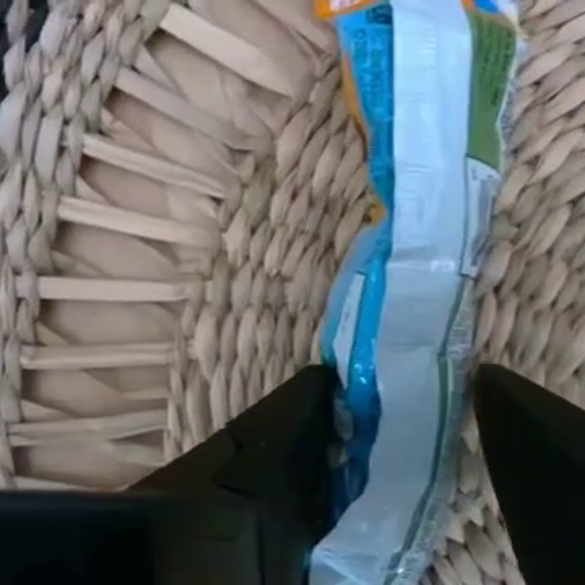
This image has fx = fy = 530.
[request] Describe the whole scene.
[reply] A crinkled plastic packet in blue, white and green, with touches of orange, lies lengthwise on a beige woven surface that looks like wicker or straw. The weave is thick and braided in places, with a more open section of spokes on the left. Black gripper fingers reach in from the bottom on both sides of the packet.
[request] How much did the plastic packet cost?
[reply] I can't tell its price from the photo.
[request] Wrist camera view: which way, up or down, to aim the gripper at the silvery-blue bar located at (410, 244)?
[reply] up
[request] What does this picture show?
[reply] A long, shiny plastic packet lies on a pale woven surface, with the dark fingers of a gripper on either side of it.
